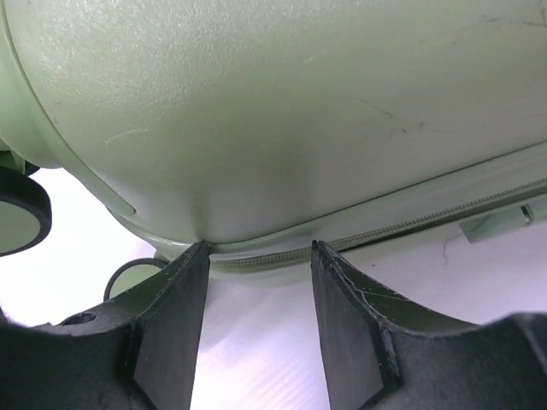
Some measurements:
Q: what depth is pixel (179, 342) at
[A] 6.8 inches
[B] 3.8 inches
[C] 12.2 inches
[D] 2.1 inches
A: [B] 3.8 inches
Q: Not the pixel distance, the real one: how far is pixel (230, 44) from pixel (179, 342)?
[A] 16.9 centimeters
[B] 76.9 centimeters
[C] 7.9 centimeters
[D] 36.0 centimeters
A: [C] 7.9 centimeters
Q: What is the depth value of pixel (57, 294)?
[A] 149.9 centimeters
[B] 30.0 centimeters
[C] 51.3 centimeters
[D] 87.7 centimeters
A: [B] 30.0 centimeters
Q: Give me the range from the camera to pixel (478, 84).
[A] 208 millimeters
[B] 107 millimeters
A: [B] 107 millimeters
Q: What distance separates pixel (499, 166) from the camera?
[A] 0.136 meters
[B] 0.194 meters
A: [A] 0.136 meters
